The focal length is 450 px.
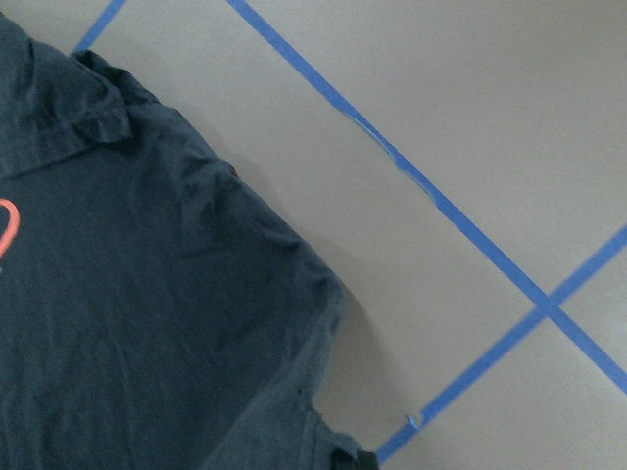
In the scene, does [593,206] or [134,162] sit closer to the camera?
[593,206]

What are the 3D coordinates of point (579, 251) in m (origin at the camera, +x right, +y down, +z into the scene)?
(0.182, 0.012, 0.310)

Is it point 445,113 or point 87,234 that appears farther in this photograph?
point 87,234

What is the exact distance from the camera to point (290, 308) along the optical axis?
32.0cm

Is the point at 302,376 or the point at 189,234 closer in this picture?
the point at 302,376

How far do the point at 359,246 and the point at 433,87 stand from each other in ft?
0.414

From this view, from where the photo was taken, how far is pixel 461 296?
1.067ft

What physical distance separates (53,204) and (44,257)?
0.042 m

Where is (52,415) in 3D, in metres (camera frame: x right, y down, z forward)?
(-0.196, 0.136, 0.337)

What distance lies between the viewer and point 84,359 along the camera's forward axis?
339 millimetres

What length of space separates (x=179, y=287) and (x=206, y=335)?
41mm

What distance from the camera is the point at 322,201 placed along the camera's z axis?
0.342 meters

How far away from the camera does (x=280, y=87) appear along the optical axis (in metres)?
0.345

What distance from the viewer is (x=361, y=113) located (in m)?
0.335

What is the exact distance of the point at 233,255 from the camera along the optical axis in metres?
0.331

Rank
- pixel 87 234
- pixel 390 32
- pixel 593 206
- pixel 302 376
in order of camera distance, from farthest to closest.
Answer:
1. pixel 87 234
2. pixel 390 32
3. pixel 593 206
4. pixel 302 376

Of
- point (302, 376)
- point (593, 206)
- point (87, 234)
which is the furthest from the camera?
point (87, 234)

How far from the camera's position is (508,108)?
316 millimetres

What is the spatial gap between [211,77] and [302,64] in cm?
7.3

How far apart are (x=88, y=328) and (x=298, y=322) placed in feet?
0.527

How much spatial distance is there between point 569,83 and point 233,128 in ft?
0.794

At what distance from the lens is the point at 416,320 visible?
33.2 centimetres

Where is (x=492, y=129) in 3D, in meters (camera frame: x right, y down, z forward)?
(0.125, -0.073, 0.319)
